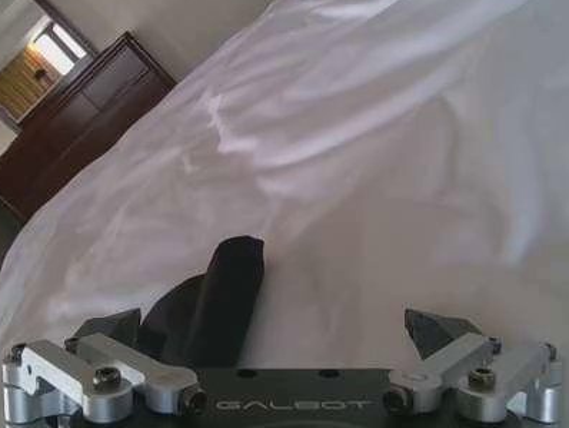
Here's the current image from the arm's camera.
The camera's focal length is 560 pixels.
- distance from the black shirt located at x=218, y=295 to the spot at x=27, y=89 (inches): 130.9
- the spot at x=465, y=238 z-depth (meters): 0.241
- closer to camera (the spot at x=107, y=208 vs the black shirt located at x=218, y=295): black shirt located at x=218, y=295
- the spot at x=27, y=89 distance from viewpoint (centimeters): 319.6
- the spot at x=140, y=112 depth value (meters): 2.957
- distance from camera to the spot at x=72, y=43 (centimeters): 317.1
